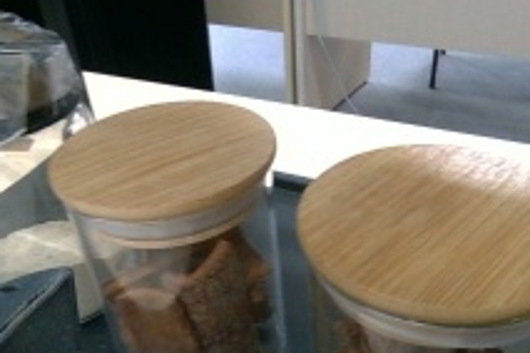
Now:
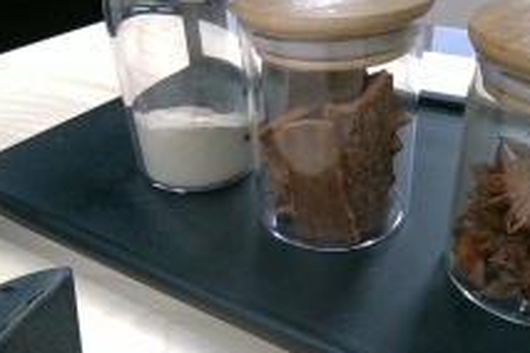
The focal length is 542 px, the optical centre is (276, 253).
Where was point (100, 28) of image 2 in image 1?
out of view
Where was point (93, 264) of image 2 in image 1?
out of view
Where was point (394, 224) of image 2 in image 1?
out of view
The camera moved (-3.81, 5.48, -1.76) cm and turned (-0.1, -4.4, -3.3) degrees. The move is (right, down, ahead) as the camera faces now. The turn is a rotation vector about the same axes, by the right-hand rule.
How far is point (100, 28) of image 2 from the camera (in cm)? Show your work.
Same point in image 1: out of view, so can't triangulate
Estimated depth ≈ 53.1 cm
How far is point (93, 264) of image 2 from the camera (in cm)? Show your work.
Same point in image 1: out of view, so can't triangulate
Estimated depth ≈ 23.0 cm
